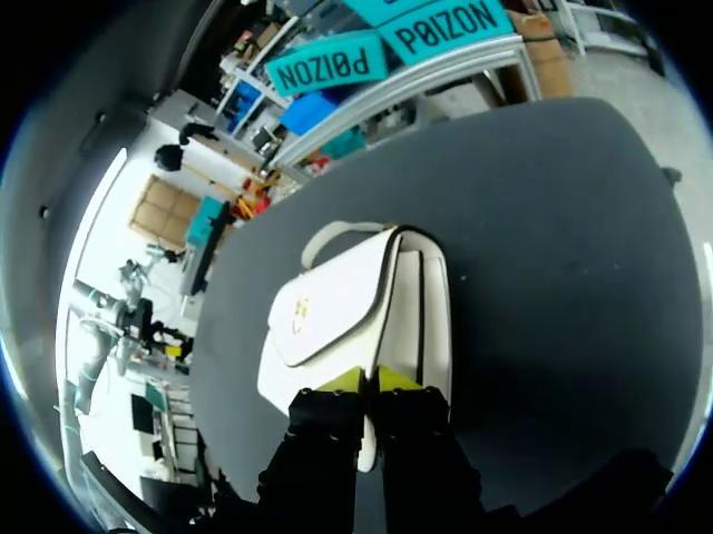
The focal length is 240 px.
The depth of the point at (460, 141) is 241mm.
The depth of the point at (525, 215) is 167mm.
The depth of the point at (397, 175) is 290mm.
The depth of the point at (274, 417) is 273mm.
